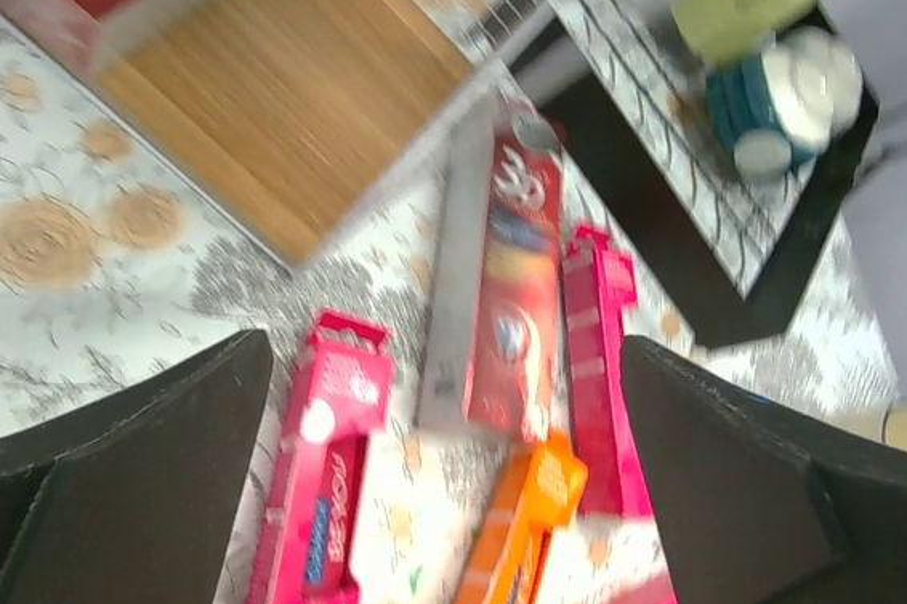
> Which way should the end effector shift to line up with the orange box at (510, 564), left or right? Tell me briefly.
To center on the orange box at (510, 564), the arm must translate right.
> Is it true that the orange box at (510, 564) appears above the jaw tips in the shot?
No.
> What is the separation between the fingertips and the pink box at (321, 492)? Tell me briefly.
The pink box at (321, 492) is located 136 millimetres from the end effector's fingertips.
